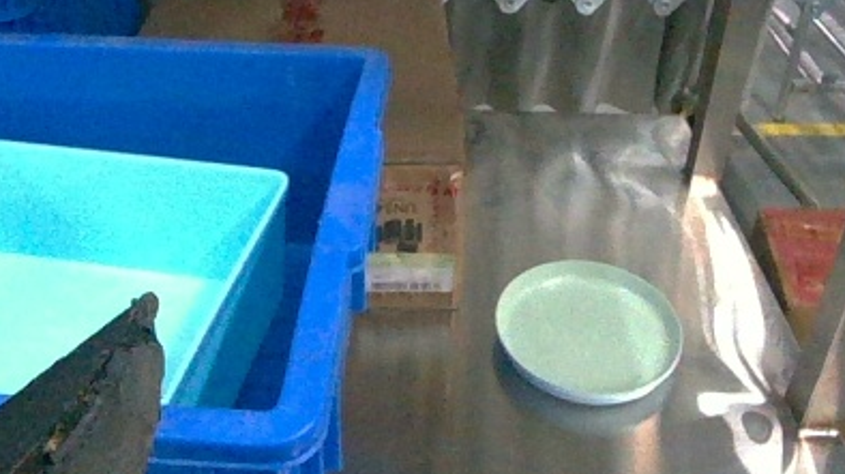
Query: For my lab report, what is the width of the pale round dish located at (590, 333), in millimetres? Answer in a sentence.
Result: The width of the pale round dish located at (590, 333) is 181 millimetres.
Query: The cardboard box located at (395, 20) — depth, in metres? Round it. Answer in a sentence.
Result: The camera sees the cardboard box located at (395, 20) at a depth of 1.09 metres.
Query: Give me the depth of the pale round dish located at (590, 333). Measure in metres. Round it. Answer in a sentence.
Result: The estimated depth of the pale round dish located at (590, 333) from the camera is 0.86 metres.
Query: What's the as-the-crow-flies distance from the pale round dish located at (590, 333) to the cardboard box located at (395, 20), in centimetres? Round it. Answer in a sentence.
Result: The Euclidean distance from the pale round dish located at (590, 333) to the cardboard box located at (395, 20) measures 46 centimetres.
